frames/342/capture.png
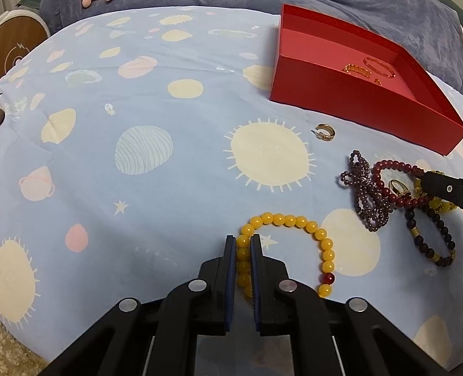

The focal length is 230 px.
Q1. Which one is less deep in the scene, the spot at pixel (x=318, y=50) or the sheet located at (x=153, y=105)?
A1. The sheet located at (x=153, y=105).

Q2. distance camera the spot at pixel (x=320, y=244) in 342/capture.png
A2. 13.1cm.

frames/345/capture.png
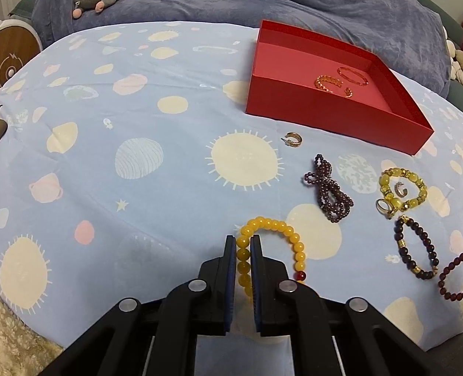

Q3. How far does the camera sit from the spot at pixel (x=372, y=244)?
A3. 16.5cm.

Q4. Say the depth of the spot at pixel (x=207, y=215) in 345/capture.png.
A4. 16.7cm.

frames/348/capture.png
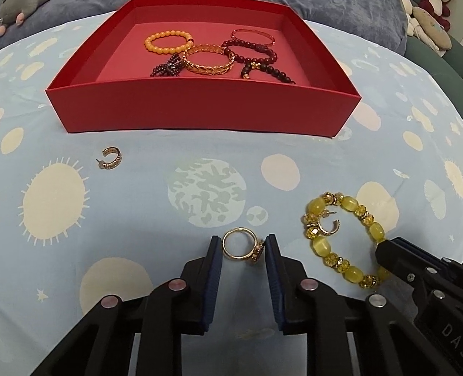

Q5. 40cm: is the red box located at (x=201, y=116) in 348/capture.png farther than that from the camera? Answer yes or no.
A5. No.

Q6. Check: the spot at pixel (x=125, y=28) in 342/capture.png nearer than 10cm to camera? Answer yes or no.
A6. No.

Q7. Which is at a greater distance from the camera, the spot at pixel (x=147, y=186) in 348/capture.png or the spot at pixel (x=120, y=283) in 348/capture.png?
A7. The spot at pixel (x=147, y=186) in 348/capture.png.

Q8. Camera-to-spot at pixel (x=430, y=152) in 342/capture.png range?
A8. 18.9cm.

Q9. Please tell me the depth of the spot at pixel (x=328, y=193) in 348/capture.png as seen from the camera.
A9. 15.7cm.

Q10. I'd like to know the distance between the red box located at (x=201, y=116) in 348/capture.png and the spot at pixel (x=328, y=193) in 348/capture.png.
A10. 10.9cm.

